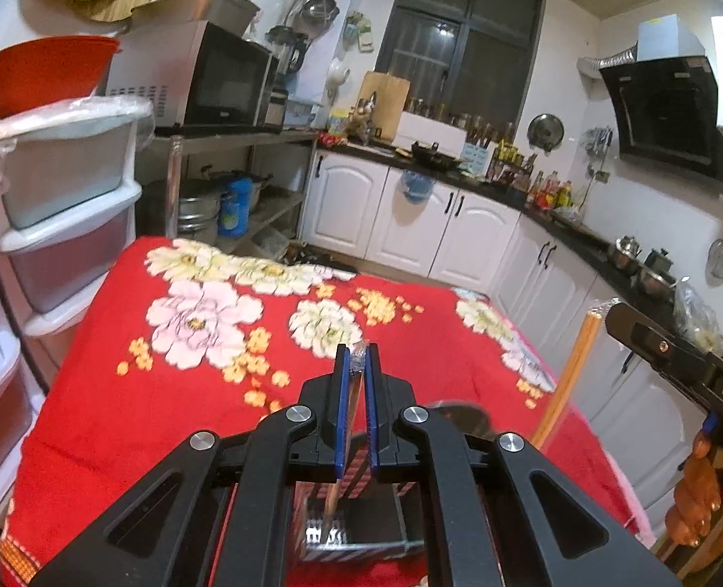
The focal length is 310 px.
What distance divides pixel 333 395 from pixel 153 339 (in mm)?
348

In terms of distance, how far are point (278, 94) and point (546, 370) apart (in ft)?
3.807

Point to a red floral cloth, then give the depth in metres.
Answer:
(196, 362), 0.326 metres

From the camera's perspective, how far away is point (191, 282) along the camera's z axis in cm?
41.6

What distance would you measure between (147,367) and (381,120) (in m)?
2.068

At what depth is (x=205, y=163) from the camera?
1.144 meters

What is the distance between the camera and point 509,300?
157.7 centimetres

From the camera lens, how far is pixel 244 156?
60.09 inches

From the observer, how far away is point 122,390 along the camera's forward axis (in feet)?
0.828

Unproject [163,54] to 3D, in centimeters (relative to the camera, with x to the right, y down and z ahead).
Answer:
(-44.3, -53.1, 42.0)

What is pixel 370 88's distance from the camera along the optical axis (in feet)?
5.792

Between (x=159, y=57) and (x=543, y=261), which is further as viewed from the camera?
(x=543, y=261)

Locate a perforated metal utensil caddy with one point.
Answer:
[324, 537]

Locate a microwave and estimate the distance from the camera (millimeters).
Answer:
(216, 83), 550 millimeters

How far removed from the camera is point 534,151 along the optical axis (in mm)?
1838

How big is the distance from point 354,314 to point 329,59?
5.903ft

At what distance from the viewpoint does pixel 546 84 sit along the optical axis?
1.587 meters

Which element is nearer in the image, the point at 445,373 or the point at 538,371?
the point at 445,373

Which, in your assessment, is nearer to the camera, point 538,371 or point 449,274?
point 538,371

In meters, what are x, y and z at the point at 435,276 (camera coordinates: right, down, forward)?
(0.459, -0.103, 1.865)
